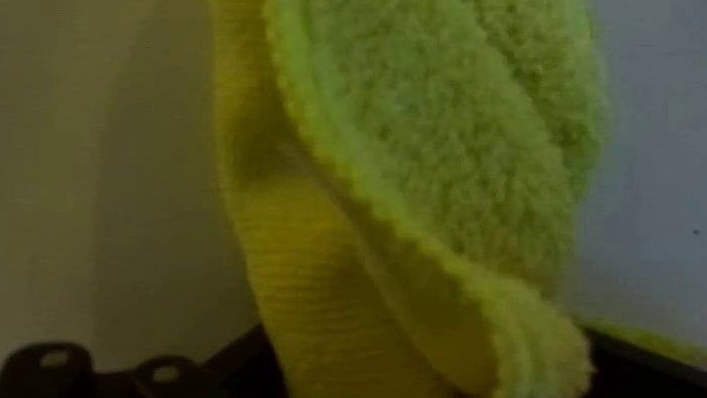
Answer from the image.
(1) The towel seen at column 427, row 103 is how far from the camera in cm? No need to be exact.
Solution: about 12 centimetres
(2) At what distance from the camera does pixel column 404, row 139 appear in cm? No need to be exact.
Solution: about 12 centimetres
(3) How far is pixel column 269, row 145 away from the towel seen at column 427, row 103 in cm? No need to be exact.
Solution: about 3 centimetres
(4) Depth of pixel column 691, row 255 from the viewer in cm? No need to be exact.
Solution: about 17 centimetres
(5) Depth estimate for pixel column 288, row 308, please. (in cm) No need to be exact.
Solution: about 13 centimetres
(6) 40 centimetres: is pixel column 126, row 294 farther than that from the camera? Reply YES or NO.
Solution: NO
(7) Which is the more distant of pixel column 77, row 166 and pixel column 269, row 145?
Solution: pixel column 77, row 166
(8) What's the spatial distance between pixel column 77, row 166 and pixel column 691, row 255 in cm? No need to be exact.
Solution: about 13 centimetres
